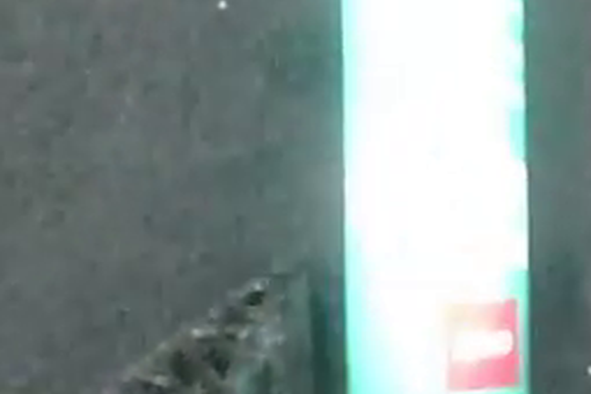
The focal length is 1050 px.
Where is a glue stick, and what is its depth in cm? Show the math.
Pixel: (434, 205)
Endpoints: (343, 229), (526, 225)
Size in the image = sqrt((526 - 343)^2 + (229 - 225)^2) = 183 px
Actual size: about 2.1 cm
Depth = focal length * actual size / size in the image = 1050 * 2.1 / 183 = 12.0 cm
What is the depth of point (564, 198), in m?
0.131
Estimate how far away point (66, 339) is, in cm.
12.3
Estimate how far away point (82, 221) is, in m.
0.124
